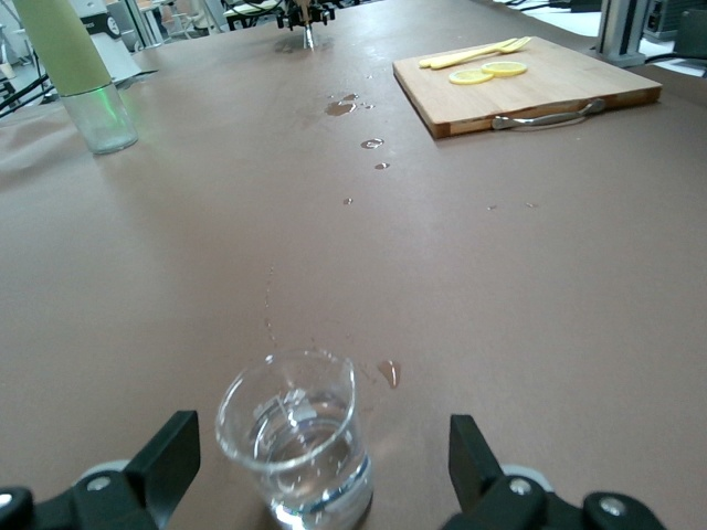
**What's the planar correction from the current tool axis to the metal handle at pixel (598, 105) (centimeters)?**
26.4 centimeters right, then 19.4 centimeters up

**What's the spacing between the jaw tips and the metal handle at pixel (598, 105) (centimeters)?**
approx. 44.2 centimeters

